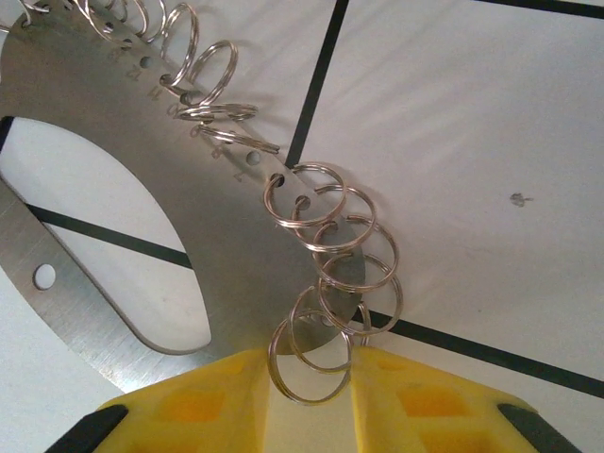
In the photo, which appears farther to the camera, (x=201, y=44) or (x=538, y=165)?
(x=201, y=44)

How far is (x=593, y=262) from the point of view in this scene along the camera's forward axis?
0.094 metres

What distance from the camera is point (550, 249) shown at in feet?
0.316

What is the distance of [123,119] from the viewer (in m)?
0.119

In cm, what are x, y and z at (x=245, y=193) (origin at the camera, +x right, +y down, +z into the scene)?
(-1.6, -1.1, 10.9)

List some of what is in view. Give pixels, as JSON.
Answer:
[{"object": "keyring", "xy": [268, 200]}]

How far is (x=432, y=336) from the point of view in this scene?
0.097 meters

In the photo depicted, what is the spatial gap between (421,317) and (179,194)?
0.077 meters

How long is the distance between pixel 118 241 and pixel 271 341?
0.056m

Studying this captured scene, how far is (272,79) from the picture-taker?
11.5 centimetres

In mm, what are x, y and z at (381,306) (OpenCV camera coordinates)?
(21, 20, 100)

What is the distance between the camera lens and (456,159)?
0.103 m

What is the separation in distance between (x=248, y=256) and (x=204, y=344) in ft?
0.091

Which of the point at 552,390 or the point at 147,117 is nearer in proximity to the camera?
the point at 552,390

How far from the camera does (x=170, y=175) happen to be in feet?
0.371

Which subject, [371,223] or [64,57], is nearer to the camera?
[371,223]

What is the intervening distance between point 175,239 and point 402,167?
69 millimetres

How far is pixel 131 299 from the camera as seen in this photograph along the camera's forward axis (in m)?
0.109
